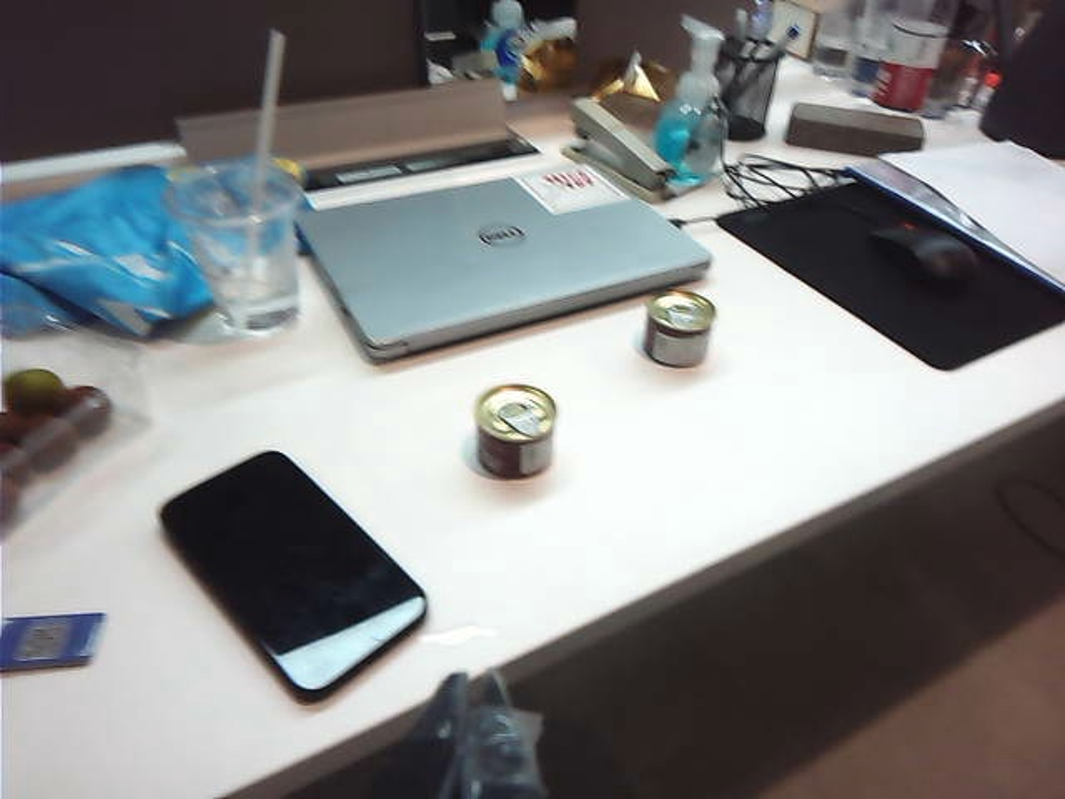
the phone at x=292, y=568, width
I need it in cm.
8.2 centimetres or so.

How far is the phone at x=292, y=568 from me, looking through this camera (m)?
0.419 metres or so.

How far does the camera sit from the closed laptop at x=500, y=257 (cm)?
It's 66.5 centimetres away.

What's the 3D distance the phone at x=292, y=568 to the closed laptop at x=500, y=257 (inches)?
Best guess: 13.5 inches.

